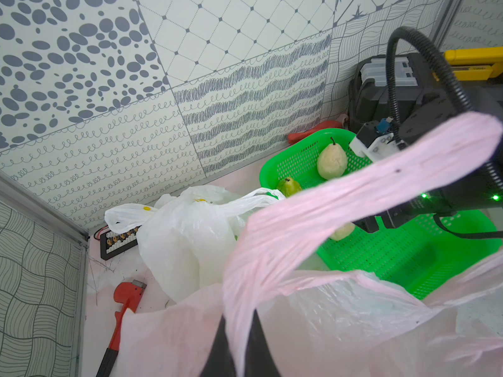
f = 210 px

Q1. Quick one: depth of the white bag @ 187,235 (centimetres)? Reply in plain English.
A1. The range from the camera to the white bag @ 187,235 is 31.6 centimeters.

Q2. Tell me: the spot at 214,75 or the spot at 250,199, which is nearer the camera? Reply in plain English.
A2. Comparing the spot at 214,75 and the spot at 250,199, the smaller distance from the camera belongs to the spot at 250,199.

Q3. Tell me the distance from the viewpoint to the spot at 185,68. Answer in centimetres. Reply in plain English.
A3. The spot at 185,68 sits 42.9 centimeters from the camera.

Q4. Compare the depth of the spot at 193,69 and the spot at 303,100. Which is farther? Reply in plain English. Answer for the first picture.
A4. Of the spot at 193,69 and the spot at 303,100, the one with the larger depth is the spot at 303,100.

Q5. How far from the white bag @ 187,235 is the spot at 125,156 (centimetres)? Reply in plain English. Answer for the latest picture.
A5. The 3D distance between the spot at 125,156 and the white bag @ 187,235 comes to 30.9 centimeters.

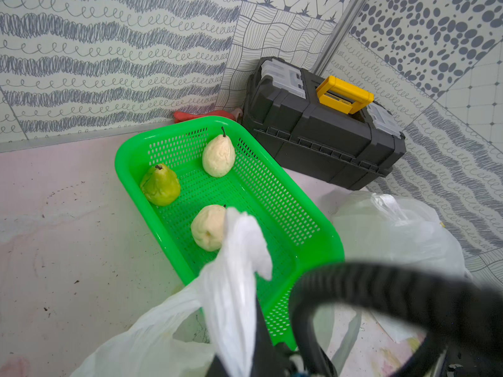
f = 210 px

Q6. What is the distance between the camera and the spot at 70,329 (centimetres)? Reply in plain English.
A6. The camera sees the spot at 70,329 at a depth of 26.7 centimeters.

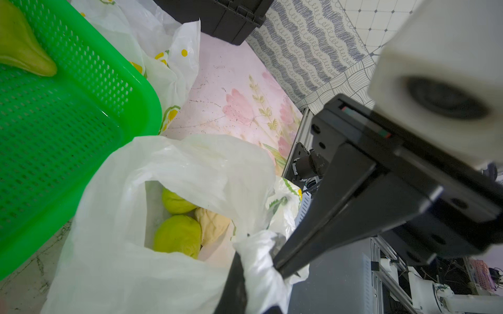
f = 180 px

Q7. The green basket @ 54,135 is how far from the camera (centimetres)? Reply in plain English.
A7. The green basket @ 54,135 appears at a camera distance of 24.3 centimeters.

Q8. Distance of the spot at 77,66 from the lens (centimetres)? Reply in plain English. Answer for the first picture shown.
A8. The estimated depth of the spot at 77,66 from the camera is 35.1 centimeters.

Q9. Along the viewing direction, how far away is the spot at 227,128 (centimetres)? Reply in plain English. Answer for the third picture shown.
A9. From where the picture was taken, the spot at 227,128 is about 44.4 centimeters away.

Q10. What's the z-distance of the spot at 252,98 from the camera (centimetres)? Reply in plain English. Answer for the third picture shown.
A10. Relative to the camera, the spot at 252,98 sits at a depth of 54.4 centimeters.

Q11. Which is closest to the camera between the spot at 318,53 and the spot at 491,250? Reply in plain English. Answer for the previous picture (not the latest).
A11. Depth-wise, of the spot at 318,53 and the spot at 491,250, the nearer is the spot at 491,250.

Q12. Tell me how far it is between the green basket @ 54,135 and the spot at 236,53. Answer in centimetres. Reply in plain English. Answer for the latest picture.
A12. The Euclidean distance from the green basket @ 54,135 to the spot at 236,53 measures 48.4 centimeters.

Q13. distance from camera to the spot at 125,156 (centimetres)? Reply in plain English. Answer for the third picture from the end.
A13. The distance from the camera to the spot at 125,156 is 49.6 centimeters.

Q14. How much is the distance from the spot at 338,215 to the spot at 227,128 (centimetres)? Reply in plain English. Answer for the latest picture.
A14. The distance from the spot at 338,215 to the spot at 227,128 is 37.4 centimeters.

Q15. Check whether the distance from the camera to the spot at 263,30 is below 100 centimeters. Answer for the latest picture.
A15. yes

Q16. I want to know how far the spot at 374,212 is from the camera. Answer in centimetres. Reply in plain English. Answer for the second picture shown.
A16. The camera sees the spot at 374,212 at a depth of 43.6 centimeters.

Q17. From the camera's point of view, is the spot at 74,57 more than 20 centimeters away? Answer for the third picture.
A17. yes

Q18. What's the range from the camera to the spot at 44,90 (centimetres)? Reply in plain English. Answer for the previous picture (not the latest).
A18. Measured from the camera, the spot at 44,90 is 34.5 centimeters away.

